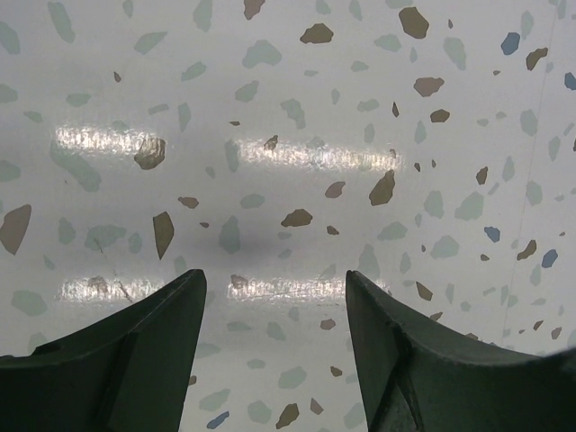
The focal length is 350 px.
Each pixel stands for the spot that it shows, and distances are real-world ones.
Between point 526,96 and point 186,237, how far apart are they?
0.242 metres

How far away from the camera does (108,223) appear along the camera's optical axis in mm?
193

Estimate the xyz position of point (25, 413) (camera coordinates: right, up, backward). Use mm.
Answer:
(-40, -29, -52)

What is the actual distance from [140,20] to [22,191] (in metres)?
0.109

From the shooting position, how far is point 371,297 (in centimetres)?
10.8

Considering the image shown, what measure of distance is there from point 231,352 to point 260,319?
27 mm

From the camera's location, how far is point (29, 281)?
188 millimetres

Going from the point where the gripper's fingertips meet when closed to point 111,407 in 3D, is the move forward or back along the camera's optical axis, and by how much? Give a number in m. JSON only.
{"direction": "back", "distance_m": 0.078}

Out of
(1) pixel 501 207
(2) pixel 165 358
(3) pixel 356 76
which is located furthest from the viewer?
(1) pixel 501 207

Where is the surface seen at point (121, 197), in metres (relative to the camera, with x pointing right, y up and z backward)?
(-0.095, 0.012, -0.192)

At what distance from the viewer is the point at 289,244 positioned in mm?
217

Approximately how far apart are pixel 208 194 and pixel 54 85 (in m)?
0.094

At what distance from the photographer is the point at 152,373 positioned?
91 mm

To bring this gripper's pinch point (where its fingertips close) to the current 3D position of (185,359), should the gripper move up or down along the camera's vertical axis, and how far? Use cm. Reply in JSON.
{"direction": "down", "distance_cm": 2.4}

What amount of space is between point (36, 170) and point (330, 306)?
0.607ft

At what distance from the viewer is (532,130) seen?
24.2 cm

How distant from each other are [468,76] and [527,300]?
0.563 ft

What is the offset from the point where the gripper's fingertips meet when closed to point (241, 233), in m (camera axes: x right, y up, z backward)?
(-0.023, 0.016, -0.061)

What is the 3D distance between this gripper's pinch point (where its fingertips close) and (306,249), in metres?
0.074

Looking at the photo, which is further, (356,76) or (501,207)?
(501,207)

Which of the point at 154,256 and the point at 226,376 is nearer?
the point at 154,256

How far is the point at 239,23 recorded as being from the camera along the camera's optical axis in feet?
0.628

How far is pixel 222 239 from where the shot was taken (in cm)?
20.8

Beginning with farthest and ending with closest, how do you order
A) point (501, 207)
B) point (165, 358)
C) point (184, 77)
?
point (501, 207), point (184, 77), point (165, 358)

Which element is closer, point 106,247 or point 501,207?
point 106,247

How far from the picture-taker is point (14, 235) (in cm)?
18.4

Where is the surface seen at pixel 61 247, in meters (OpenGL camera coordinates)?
(-0.127, -0.016, -0.189)
